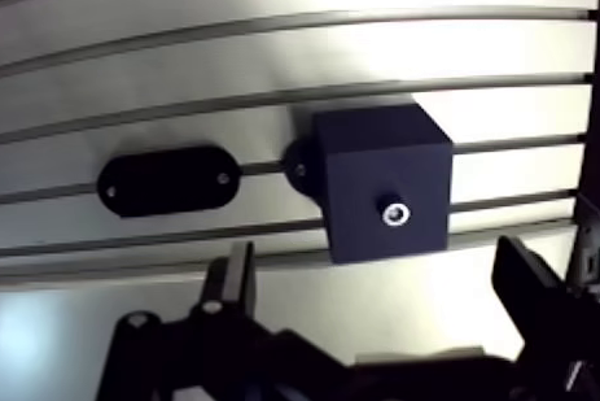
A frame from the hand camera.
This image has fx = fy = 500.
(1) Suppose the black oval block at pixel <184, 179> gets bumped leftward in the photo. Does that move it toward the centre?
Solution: No
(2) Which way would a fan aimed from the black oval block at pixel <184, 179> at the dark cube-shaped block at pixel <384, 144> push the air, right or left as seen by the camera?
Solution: Right
